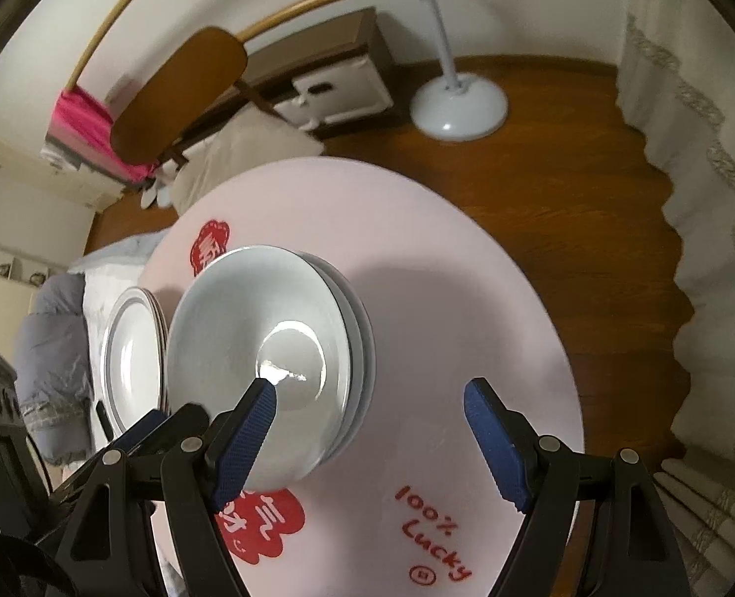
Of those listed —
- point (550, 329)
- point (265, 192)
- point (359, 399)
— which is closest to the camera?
point (359, 399)

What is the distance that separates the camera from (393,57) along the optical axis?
996 mm

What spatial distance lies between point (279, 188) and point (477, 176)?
32.39 inches

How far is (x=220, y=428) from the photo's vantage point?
0.261 feet

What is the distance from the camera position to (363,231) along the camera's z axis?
0.21 metres

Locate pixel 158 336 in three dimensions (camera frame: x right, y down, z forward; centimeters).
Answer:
(-21.2, 3.8, 25.3)

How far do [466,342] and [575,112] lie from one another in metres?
1.19

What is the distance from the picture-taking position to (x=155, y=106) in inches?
20.39

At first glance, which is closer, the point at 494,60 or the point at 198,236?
the point at 198,236

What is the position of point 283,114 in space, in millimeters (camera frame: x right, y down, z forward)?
(-338, -743, 1030)

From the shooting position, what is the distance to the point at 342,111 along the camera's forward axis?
101.5 cm

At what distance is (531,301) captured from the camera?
0.16 meters

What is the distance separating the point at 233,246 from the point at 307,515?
0.822ft

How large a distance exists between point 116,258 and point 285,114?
87.8 cm

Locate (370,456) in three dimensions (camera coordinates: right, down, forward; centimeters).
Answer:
(0.2, 10.4, 18.0)

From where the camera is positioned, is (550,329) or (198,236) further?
(198,236)

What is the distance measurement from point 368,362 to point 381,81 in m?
1.07

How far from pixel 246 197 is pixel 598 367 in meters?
0.89

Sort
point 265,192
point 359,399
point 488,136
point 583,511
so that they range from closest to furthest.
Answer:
point 359,399, point 265,192, point 583,511, point 488,136

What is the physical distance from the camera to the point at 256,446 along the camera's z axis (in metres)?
0.09

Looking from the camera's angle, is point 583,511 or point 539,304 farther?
point 583,511

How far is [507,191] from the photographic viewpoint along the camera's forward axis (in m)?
0.84

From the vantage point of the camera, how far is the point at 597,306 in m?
0.67
